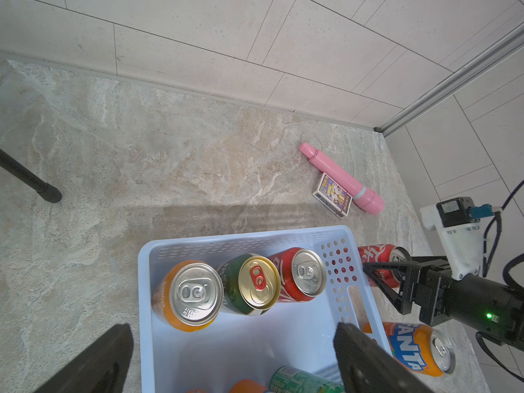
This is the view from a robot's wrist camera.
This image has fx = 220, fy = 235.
Operator: How distant is the orange can at x=188, y=296 from the gripper fingertips?
Robot: ~12.1 cm.
